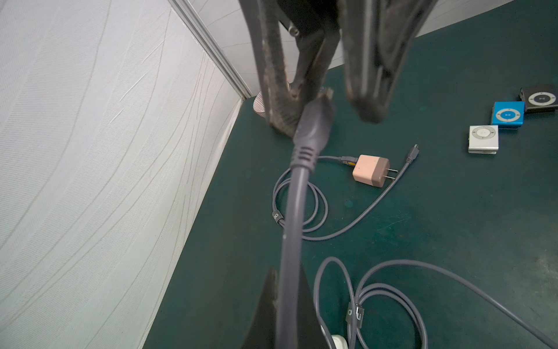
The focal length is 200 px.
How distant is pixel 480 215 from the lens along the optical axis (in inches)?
9.44

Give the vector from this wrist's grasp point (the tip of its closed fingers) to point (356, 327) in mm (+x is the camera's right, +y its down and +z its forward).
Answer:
(98, 131, 143)

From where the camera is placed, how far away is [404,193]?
294mm

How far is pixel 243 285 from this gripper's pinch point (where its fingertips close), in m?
0.298

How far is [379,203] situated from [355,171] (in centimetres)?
5.8

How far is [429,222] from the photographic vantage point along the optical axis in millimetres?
261

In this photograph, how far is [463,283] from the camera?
217mm

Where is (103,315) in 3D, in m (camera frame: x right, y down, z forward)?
(-0.319, 0.255, 0.360)

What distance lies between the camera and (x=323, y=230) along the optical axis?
1.077 ft

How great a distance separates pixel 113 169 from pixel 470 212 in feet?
1.945

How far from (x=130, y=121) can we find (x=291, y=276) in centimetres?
50.2

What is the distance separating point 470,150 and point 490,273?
0.150m

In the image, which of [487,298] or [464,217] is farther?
[464,217]

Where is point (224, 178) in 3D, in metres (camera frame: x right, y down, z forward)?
(-0.143, 0.025, 0.540)

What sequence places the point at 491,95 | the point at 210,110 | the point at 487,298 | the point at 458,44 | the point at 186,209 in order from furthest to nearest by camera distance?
the point at 210,110, the point at 186,209, the point at 458,44, the point at 491,95, the point at 487,298

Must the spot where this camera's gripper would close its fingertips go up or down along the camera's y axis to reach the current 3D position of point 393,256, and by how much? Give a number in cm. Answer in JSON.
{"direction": "down", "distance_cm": 6.0}

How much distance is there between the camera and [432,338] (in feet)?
0.686

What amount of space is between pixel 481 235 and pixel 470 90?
0.229 m

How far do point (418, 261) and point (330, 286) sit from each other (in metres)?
0.118

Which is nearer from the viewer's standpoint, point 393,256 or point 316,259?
point 393,256

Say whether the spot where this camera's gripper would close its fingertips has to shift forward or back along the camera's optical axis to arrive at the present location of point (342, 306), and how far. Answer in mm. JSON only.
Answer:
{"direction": "forward", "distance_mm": 167}

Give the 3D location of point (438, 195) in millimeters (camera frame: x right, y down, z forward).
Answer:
(226, 36, 271)

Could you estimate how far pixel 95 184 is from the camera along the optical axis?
36.8 centimetres

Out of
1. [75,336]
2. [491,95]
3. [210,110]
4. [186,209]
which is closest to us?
[491,95]

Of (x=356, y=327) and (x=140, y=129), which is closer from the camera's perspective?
(x=356, y=327)

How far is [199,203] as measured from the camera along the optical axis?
550mm

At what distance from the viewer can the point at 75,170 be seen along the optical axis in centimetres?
34.6
